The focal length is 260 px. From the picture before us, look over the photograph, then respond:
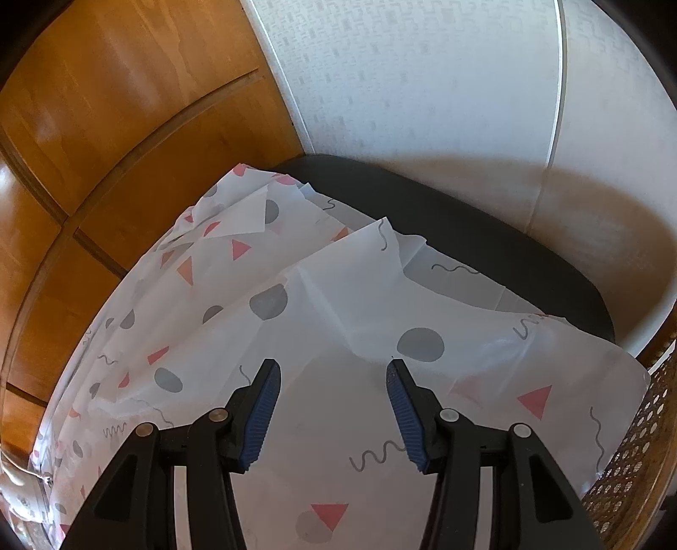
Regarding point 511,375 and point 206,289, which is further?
point 206,289

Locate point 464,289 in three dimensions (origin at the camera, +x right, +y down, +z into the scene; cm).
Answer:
(11.5, -0.6, 20.7)

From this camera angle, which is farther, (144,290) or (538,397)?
(144,290)

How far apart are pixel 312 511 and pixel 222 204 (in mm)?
341

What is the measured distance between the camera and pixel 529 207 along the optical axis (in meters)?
0.211

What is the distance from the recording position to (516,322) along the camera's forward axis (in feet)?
0.487

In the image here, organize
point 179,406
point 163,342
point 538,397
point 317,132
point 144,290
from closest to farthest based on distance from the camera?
1. point 538,397
2. point 179,406
3. point 163,342
4. point 144,290
5. point 317,132

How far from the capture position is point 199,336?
7.69 inches

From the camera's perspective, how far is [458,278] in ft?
0.703

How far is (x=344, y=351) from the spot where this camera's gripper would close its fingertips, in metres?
0.070

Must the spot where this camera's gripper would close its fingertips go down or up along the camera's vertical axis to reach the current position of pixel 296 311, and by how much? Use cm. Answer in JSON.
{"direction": "up", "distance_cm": 2.5}

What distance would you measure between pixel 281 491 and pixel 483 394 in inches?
6.66

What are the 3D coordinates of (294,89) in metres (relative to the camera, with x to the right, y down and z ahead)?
(-0.063, -0.340, 0.328)

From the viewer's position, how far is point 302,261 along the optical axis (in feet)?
0.612

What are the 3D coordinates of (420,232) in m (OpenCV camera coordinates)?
(0.090, -0.065, 0.252)

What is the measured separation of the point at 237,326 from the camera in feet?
0.626

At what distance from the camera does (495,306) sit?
188 mm

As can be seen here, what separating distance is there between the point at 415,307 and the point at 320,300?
0.248 feet

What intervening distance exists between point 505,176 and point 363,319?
8.61 inches

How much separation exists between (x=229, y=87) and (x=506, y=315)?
0.461 metres

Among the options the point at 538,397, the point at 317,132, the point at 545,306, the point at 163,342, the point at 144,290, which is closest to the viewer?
the point at 538,397

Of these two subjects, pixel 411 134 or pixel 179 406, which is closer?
pixel 179 406

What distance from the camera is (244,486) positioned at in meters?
0.163

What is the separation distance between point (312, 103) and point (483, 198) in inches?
11.72

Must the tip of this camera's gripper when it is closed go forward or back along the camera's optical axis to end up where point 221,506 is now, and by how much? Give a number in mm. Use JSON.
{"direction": "back", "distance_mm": 88}

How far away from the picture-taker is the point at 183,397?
20.9 centimetres

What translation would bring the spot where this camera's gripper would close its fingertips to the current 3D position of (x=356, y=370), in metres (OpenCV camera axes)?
(0.017, 0.020, 0.063)
